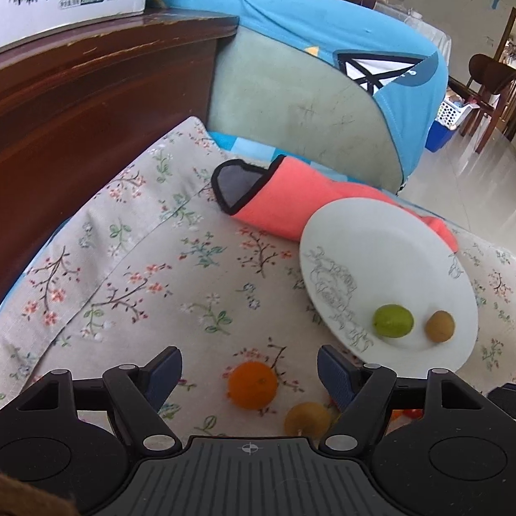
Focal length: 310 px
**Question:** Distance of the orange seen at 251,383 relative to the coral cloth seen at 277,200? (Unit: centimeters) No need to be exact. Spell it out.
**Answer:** Eighteen centimetres.

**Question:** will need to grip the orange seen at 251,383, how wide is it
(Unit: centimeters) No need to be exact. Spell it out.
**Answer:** Three centimetres.

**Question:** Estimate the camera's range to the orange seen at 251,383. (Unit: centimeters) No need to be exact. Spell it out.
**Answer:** Eighteen centimetres.

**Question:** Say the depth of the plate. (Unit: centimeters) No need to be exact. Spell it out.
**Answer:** Twenty-nine centimetres.

